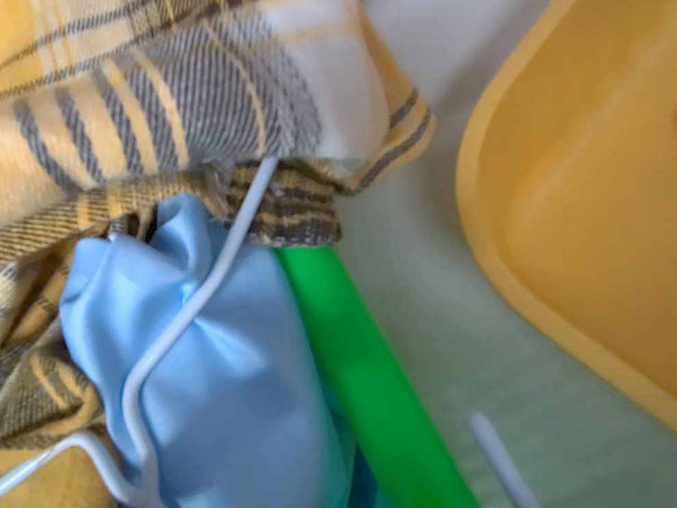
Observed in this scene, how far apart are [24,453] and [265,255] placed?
0.07m

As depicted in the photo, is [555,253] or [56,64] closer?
[56,64]

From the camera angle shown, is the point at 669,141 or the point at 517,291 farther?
the point at 669,141

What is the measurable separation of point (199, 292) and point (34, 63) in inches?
3.51

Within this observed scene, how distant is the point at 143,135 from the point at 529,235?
0.513 ft

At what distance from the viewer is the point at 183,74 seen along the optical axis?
93mm

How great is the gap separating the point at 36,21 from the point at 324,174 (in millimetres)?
98

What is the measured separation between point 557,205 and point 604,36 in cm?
5.3

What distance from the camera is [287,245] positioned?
12.4 centimetres

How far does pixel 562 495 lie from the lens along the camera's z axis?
0.590 ft

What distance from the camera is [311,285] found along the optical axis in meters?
0.12

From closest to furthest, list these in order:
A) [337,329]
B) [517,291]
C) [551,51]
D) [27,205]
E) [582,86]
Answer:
[27,205] < [337,329] < [517,291] < [551,51] < [582,86]

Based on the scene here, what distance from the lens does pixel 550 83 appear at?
16.9 centimetres

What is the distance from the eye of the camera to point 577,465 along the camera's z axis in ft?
0.59

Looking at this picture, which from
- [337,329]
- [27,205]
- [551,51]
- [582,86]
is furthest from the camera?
[582,86]

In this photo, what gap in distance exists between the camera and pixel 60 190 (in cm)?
8.8

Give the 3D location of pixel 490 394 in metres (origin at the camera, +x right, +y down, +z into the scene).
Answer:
(0.054, 0.050, 0.194)

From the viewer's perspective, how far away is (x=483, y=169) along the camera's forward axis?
0.16 metres

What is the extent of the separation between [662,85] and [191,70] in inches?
7.02

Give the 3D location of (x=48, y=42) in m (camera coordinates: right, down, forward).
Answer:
(-0.087, -0.060, 0.125)

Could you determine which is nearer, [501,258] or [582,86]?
[501,258]

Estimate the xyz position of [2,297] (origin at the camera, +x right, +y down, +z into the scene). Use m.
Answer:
(-0.090, 0.011, 0.106)

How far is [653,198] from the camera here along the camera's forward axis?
0.19 m
